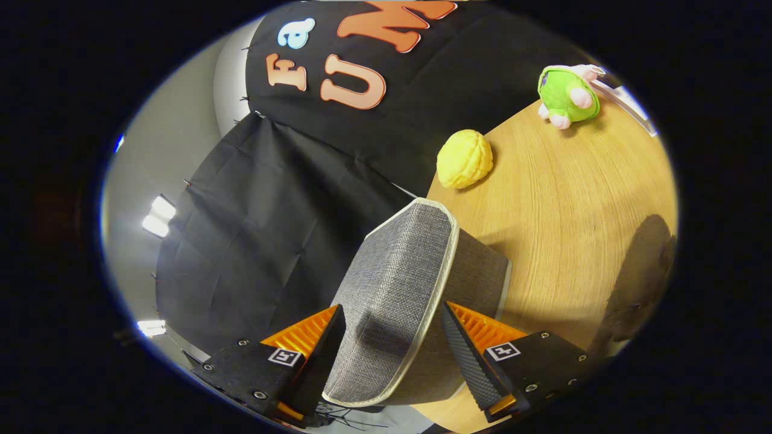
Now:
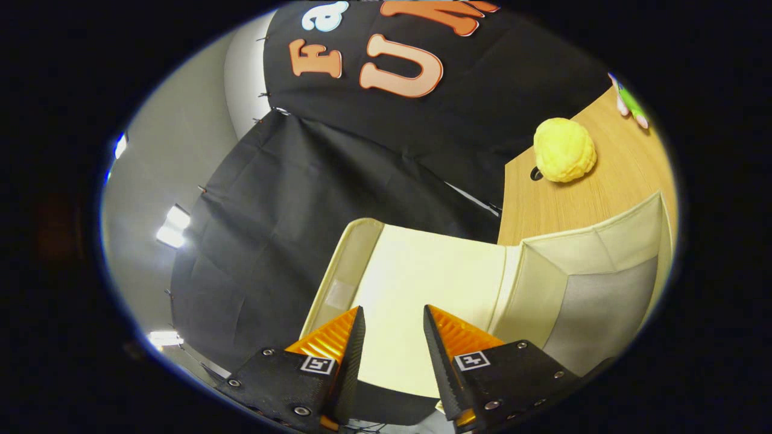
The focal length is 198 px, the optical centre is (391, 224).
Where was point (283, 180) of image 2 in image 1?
[255, 177]
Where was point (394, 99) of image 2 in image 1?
[349, 109]
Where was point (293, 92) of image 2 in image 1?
[268, 98]
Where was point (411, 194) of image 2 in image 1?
[357, 193]
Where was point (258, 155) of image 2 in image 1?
[236, 154]
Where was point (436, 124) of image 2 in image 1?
[381, 133]
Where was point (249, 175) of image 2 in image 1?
[228, 172]
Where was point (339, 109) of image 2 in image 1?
[305, 116]
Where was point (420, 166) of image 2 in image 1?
[369, 167]
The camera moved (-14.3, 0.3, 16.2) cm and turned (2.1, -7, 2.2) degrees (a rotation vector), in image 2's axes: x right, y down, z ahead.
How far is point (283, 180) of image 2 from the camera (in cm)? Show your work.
In image 1: (255, 177)
Lens distortion: too large to triangulate
Depth ≈ 85.7 cm
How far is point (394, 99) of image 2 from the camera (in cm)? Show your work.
In image 1: (349, 109)
Lens distortion: too large to triangulate
Depth ≈ 64.3 cm
